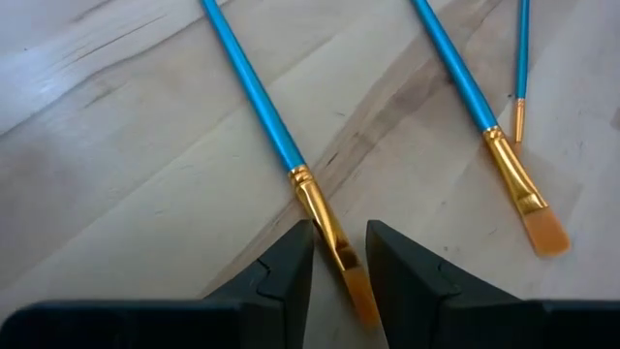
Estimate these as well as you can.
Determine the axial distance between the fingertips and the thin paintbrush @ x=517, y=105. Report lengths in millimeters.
24

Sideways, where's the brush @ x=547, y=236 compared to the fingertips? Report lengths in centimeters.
right by 6.4

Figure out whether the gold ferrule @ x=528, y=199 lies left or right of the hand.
right

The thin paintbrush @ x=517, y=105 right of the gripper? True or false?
True

